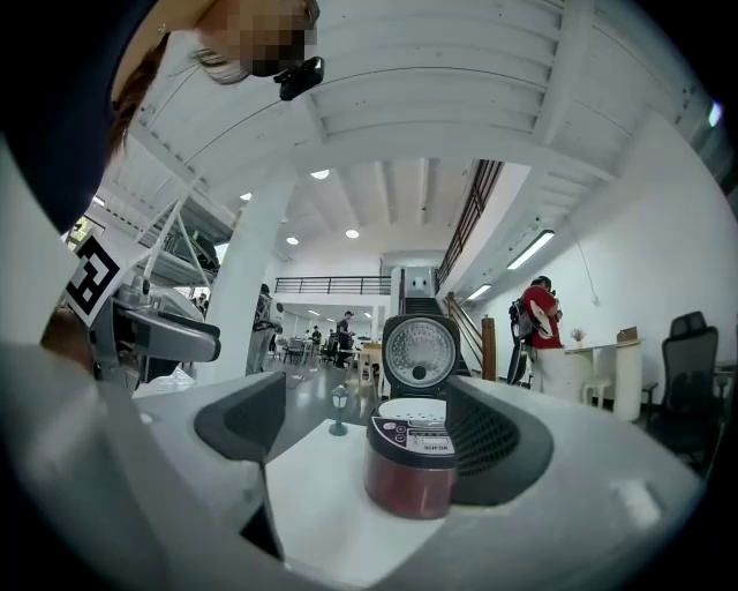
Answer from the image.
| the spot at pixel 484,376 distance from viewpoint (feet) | 6.9 |
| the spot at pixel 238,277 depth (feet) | 3.4 |
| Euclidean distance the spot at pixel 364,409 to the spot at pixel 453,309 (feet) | 11.2 |
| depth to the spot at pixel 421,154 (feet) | 4.0 |
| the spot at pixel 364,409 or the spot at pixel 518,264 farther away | spot at pixel 518,264 |
